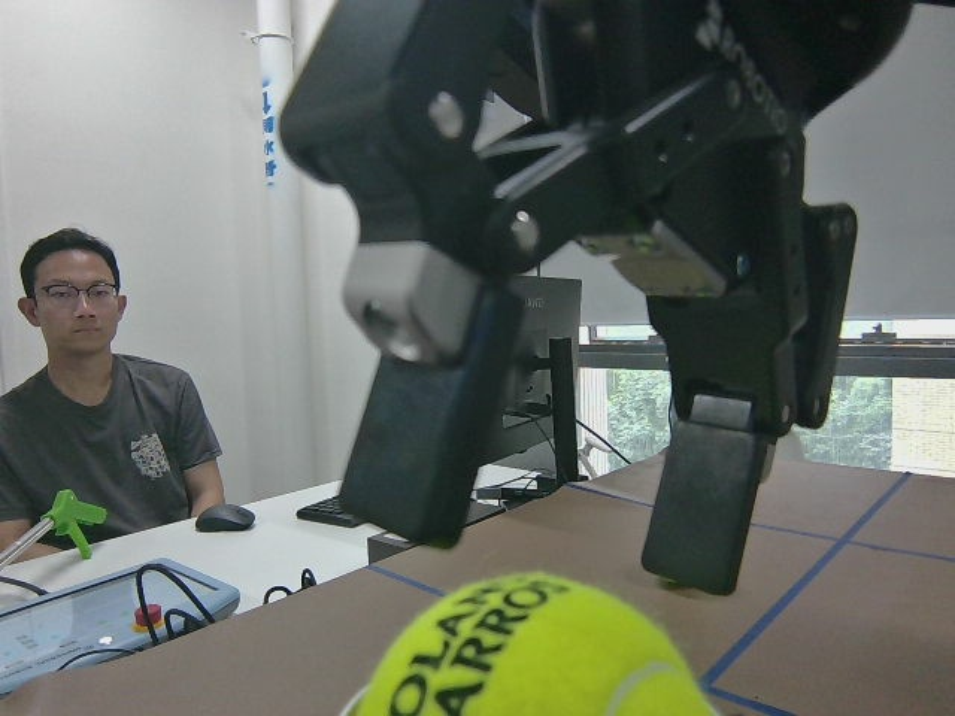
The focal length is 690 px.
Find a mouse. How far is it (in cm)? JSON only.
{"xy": [220, 518], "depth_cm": 125.1}
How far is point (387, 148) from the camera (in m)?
0.091
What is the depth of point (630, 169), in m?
0.115
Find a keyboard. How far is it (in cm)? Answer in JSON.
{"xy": [326, 510], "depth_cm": 129.8}
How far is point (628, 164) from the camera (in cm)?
11.5
